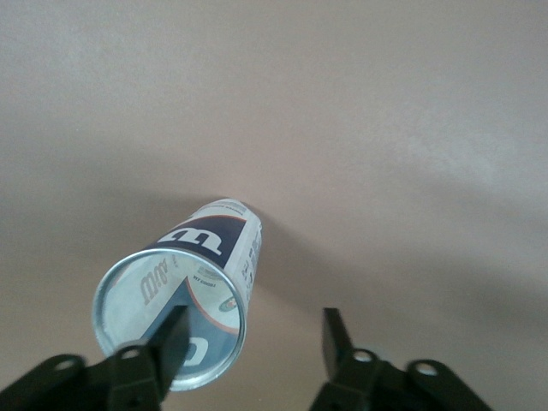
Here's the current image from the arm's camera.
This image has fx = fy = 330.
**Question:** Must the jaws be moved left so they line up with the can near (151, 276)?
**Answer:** yes

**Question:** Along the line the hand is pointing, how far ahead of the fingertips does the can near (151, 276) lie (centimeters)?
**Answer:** 6.3 centimeters

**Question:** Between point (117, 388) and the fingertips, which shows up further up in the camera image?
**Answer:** the fingertips

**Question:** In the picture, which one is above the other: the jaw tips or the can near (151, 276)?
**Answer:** the can near (151, 276)

